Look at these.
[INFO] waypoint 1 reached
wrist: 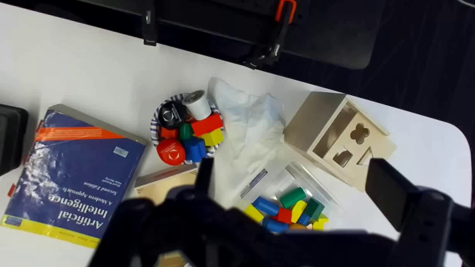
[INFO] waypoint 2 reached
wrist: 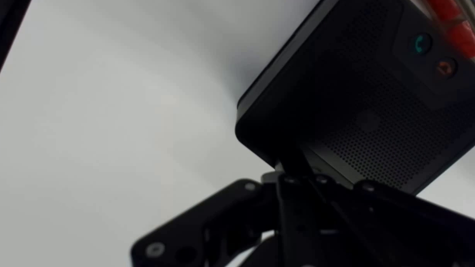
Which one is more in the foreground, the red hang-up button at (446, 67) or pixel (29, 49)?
The red hang-up button at (446, 67).

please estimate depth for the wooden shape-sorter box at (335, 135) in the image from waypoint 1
23.1 inches.

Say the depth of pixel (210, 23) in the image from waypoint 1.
20.8 inches.

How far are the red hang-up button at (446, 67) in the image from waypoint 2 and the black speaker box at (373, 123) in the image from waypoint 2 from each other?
1.9 inches.

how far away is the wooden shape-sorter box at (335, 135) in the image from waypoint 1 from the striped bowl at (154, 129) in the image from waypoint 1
14.8 inches.

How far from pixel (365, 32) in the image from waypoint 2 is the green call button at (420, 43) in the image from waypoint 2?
1.2 inches.

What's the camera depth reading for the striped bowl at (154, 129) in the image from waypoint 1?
23.1 inches.

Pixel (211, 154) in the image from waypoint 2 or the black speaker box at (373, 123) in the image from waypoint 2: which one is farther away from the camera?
Pixel (211, 154) in the image from waypoint 2.

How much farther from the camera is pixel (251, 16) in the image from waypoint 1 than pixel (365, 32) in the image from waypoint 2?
15.3 inches.

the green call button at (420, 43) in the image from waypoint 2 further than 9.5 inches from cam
Nope.

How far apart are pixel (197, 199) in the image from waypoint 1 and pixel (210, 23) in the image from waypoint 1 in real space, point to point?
18.8 inches.

